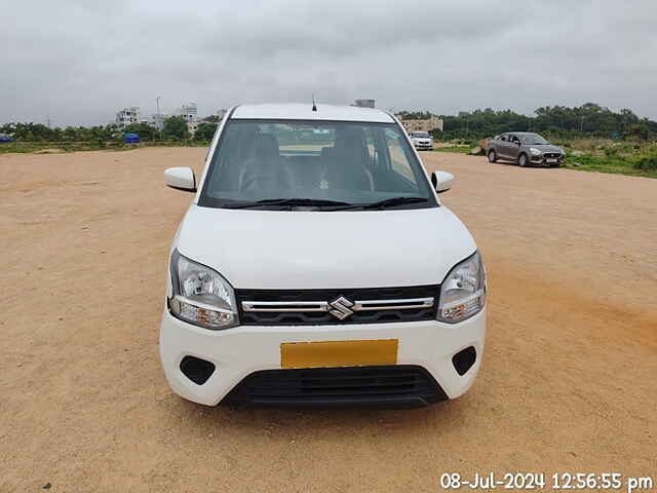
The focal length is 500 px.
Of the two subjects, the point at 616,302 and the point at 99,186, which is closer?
the point at 616,302

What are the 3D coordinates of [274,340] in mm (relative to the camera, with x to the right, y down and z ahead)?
(-248, 432, 2312)

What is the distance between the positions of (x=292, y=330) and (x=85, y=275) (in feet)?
12.6

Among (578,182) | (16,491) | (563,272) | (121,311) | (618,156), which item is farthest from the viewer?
(618,156)

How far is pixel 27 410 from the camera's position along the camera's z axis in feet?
9.32

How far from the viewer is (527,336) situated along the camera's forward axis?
3945 mm

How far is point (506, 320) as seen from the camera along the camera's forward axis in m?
4.23

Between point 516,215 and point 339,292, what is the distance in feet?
26.1

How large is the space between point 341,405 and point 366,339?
1.22 feet

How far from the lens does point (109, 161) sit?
71.8ft

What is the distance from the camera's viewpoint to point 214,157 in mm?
3398

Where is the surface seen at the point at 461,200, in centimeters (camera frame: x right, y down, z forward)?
(298, -102, 1127)

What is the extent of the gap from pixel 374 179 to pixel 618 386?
2.07 m

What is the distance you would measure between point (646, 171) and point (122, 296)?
2182 centimetres

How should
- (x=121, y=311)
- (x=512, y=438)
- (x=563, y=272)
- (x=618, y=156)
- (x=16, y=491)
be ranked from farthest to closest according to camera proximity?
(x=618, y=156), (x=563, y=272), (x=121, y=311), (x=512, y=438), (x=16, y=491)

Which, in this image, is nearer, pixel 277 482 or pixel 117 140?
pixel 277 482

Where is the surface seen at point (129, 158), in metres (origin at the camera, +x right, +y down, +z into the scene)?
(-9.44, -4.17, 23.92)

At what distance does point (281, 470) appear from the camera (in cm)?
238

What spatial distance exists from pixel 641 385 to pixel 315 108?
3044mm

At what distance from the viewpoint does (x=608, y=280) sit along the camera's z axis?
17.8 feet

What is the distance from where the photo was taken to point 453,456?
2.52 metres

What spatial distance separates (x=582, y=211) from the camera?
10.1 meters

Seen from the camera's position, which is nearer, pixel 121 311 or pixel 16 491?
pixel 16 491
